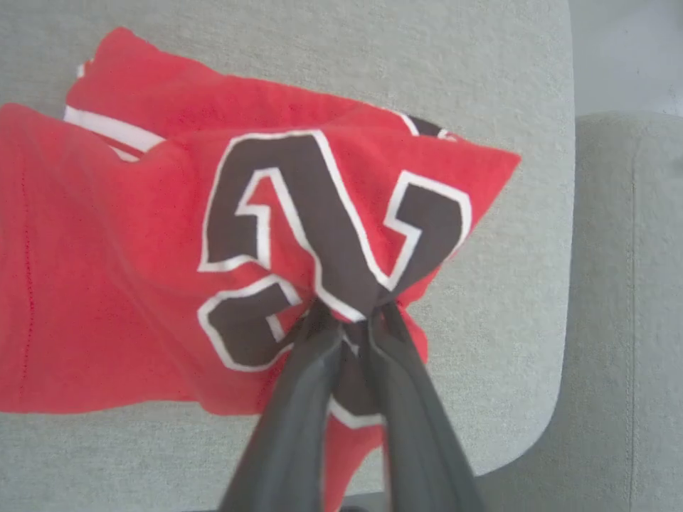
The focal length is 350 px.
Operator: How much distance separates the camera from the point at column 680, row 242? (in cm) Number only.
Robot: 32.4
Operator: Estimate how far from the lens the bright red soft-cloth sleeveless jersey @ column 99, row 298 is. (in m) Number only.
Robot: 0.161
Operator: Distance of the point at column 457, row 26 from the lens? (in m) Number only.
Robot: 0.236
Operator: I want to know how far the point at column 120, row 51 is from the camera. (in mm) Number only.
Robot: 164
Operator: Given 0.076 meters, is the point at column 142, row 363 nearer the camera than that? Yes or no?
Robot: no
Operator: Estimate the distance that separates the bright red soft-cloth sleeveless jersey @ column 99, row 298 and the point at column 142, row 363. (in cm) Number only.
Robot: 3.7
